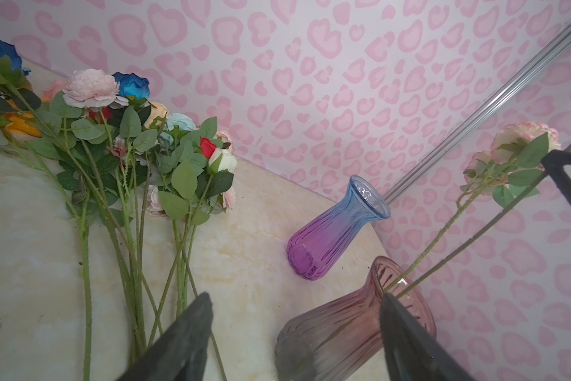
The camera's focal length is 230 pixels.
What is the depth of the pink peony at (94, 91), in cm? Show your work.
True span ≈ 5.3 cm
Edge pixels: (94, 69), (94, 107)
Span in the image = 107 − 69 = 38 px
Depth = focal length × true span ÷ span in the image = 230 × 5.3 ÷ 38 = 32.1 cm
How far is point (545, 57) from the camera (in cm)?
69.7
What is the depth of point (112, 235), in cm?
31.1
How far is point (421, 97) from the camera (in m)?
0.728
